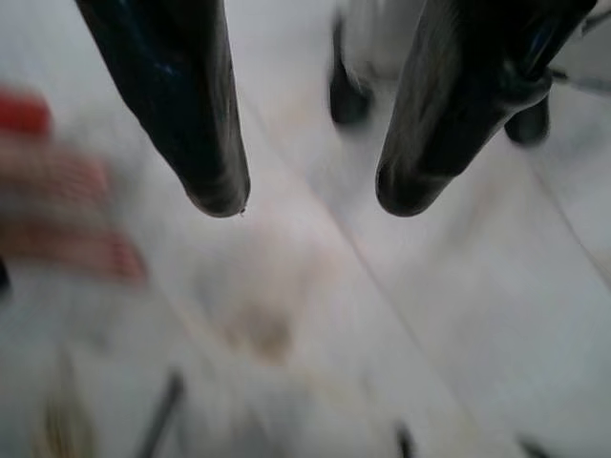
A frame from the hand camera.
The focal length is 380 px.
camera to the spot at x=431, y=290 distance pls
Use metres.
0.64
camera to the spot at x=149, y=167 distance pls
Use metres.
0.63
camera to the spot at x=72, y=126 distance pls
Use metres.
0.63
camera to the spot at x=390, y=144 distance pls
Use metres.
0.09
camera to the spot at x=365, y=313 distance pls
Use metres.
0.64
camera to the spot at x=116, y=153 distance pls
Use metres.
0.63
